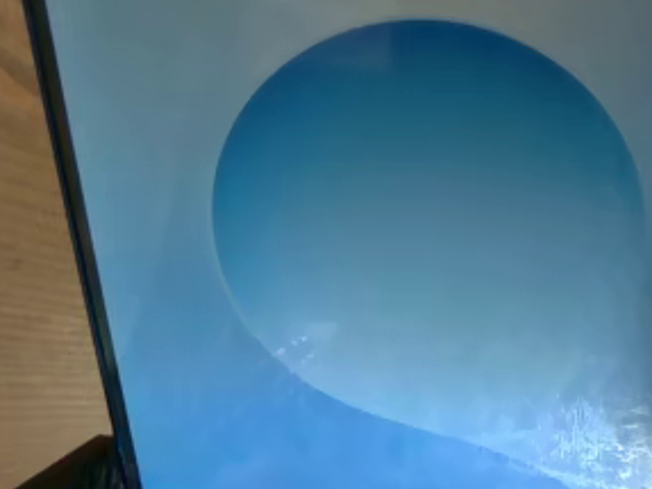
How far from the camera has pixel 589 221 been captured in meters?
0.070

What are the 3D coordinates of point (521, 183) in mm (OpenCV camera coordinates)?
(19, -6, 70)

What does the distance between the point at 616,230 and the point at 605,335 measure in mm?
12

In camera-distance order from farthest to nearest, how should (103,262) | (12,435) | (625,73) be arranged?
(12,435)
(103,262)
(625,73)

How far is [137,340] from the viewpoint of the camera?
0.088m

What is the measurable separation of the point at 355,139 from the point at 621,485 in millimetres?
50

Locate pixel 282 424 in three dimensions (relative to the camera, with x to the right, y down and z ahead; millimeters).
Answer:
(-5, 21, 88)

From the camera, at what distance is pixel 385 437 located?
0.086m

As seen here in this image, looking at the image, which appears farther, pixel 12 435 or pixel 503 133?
pixel 12 435

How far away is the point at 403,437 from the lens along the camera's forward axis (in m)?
0.085

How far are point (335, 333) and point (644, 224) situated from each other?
35 mm

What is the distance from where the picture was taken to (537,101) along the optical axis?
67 mm

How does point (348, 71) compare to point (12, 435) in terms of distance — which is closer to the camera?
point (348, 71)

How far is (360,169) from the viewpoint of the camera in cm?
7.4

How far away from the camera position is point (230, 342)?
8.5 centimetres

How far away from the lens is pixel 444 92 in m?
0.069

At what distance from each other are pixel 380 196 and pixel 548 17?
0.078 ft

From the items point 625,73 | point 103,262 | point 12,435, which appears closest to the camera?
point 625,73

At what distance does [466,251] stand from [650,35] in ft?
0.089

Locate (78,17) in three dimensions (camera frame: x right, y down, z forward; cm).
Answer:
(-2.3, -2.2, 7.3)

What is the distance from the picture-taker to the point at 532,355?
0.254 feet

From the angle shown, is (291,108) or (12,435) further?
(12,435)
